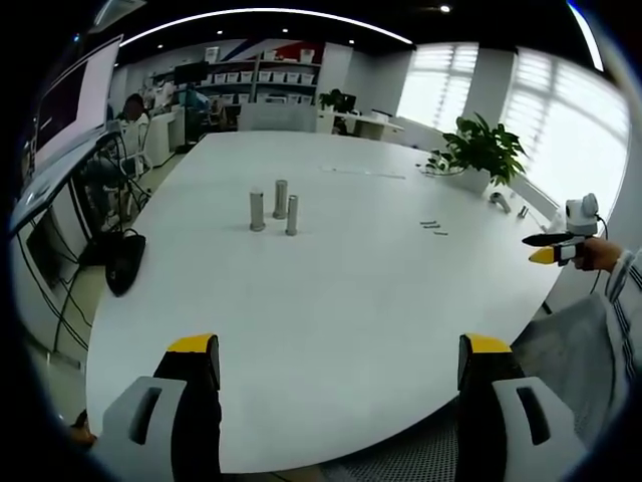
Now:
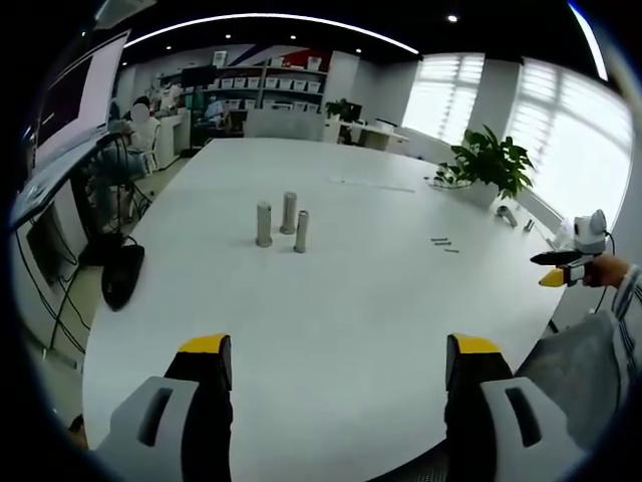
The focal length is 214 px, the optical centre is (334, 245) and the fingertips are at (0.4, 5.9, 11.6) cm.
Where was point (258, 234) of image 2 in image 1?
[252, 220]
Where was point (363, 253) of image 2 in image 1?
[353, 236]
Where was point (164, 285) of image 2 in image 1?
[164, 272]
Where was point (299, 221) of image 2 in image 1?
[289, 205]
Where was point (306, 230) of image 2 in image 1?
[296, 213]
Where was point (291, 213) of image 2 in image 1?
[282, 199]
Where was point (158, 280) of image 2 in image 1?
[159, 268]
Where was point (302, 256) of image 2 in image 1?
[294, 239]
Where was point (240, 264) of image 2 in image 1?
[235, 250]
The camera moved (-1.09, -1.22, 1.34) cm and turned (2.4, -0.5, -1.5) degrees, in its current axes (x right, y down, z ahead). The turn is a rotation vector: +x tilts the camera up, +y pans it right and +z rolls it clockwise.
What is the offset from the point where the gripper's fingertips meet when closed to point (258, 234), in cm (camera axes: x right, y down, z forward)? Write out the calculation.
Same point in image 1: (252, 220)
Lens distortion: small
Without the rotation = (252, 220) rotated by (-2.4, 0.5, 1.5) degrees = (255, 227)
Parallax in y = 227 - 234 = -7 px, too small to triangulate
Depth by eye ≈ 29.6 cm
Right of the camera ≈ -11.0 cm
Down from the camera ≈ -1.6 cm
Offset = (right, down, depth) - fingertips = (-11.0, -1.6, 29.6) - (0.4, 5.9, 11.6) = (-11.4, -7.5, 18.0) cm
If I closed now, would that point be between the fingertips? no
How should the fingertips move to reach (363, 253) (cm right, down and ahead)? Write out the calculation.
Same point in image 1: (353, 236)
Lens distortion: small
Without the rotation = (353, 236) rotated by (-2.4, 0.5, 1.5) degrees = (355, 245)
Parallax in x = 355 - 363 = -8 px, too small to triangulate
Depth by eye ≈ 33.9 cm
Right of the camera = (x - centre x) * depth / focal length = (363 - 334) * 33.9 / 214 = 4.6 cm
Down from the camera = (y - centre y) * depth / focal length = (253 - 245) * 33.9 / 214 = 1.3 cm
Offset = (right, down, depth) - fingertips = (4.6, 1.3, 33.9) - (0.4, 5.9, 11.6) = (4.2, -4.6, 22.3) cm
If I closed now, would that point be between the fingertips? no
